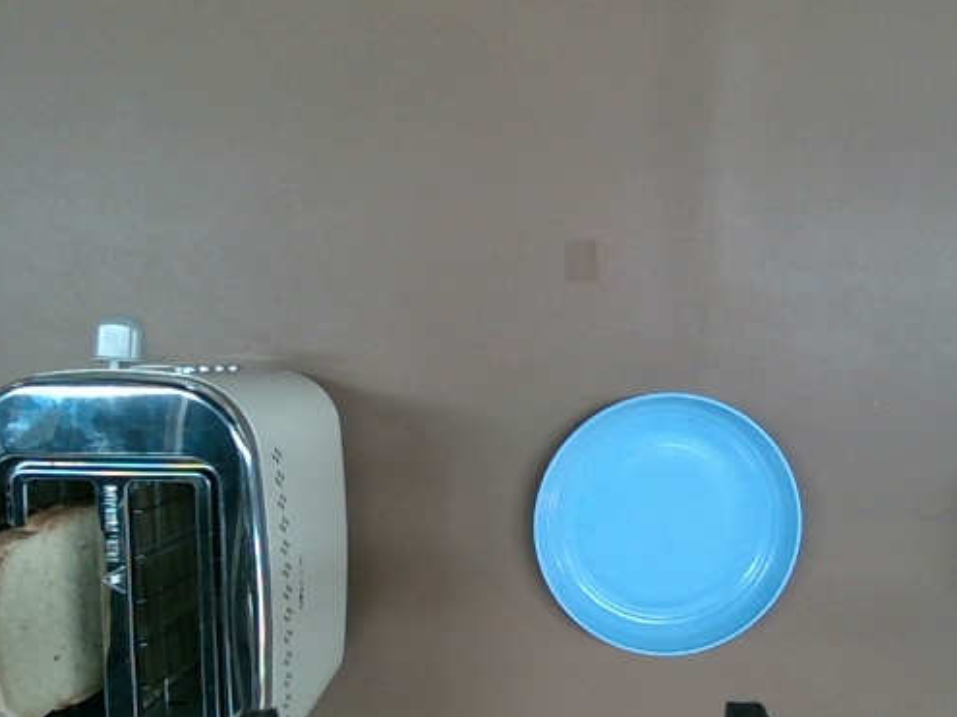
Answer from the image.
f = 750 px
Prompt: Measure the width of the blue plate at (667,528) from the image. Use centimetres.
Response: 19.9 cm

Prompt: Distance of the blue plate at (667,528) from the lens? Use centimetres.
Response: 57.1 cm

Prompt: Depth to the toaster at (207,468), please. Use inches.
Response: 15.1 in

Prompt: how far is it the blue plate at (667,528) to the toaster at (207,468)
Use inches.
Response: 12.9 in

